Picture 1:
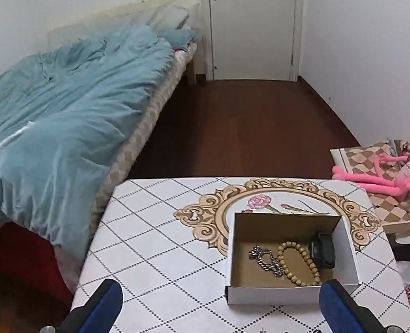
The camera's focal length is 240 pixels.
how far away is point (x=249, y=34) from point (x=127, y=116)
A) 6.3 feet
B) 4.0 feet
A) 6.3 feet
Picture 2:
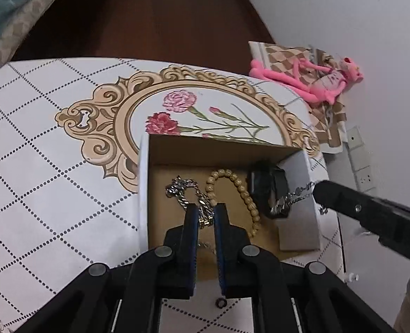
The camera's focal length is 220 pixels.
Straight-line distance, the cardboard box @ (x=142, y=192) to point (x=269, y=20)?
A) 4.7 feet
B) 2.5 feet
A) 4.7 feet
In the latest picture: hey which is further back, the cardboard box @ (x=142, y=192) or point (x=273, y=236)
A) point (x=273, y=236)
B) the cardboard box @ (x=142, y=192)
A) point (x=273, y=236)
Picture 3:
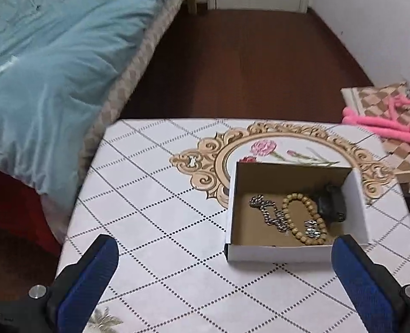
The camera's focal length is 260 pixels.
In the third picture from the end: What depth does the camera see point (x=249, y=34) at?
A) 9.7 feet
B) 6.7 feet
B) 6.7 feet
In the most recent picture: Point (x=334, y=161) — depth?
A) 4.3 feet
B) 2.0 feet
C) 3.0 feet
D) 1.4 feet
D) 1.4 feet
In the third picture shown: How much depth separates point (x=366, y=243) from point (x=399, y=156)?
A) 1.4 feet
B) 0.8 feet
A) 1.4 feet
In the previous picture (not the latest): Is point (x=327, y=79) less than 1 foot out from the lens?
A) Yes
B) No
B) No
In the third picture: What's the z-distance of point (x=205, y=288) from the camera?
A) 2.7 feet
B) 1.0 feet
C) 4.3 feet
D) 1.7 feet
B) 1.0 feet
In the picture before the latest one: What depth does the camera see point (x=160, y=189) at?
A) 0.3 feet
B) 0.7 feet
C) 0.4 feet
B) 0.7 feet
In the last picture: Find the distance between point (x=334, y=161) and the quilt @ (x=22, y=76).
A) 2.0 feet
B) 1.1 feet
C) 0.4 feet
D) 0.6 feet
A) 2.0 feet
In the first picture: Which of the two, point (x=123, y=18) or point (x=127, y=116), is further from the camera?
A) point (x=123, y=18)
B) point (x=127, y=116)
A) point (x=123, y=18)
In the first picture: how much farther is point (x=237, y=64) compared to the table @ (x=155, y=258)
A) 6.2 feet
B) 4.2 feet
A) 6.2 feet
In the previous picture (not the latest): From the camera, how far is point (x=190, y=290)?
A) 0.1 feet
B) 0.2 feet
B) 0.2 feet
